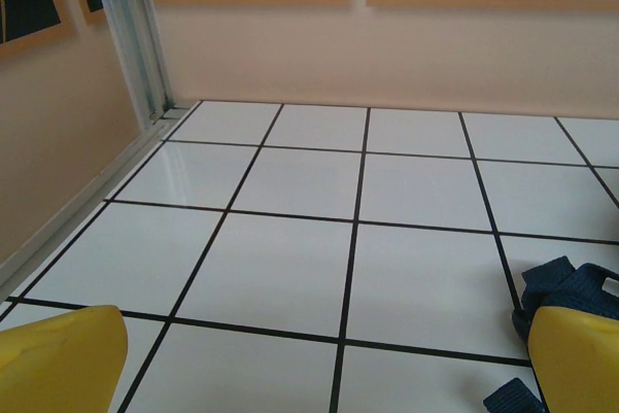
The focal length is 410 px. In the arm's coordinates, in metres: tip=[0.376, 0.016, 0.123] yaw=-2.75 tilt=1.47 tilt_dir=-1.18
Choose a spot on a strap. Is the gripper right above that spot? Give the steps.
Strap: at (574, 285)
Where the gripper would land: below the image
Gap right in the image ≈ 0.128 m
Gap up in the image ≈ 0.085 m
Image right, in the arm's axes = (cos(yaw), sin(yaw)) = (cos(-2.75), sin(-2.75)) = (-0.924, -0.382)
Image up, in the arm's axes = (-sin(yaw), cos(yaw)) = (0.382, -0.924)
Move = gap right × image right + gap up × image up = 0.128 × (-0.924, -0.382) + 0.085 × (0.382, -0.924) = (-0.086, -0.127) m
Goal = tip + move = (0.376, 0.016) + (-0.086, -0.127) = (0.290, -0.111) m
Length of the move = √((-0.086)² + (-0.127)²) = 0.153 m
Lined up (within 0.02 m)? 0.153 ≥ 0.02, so no
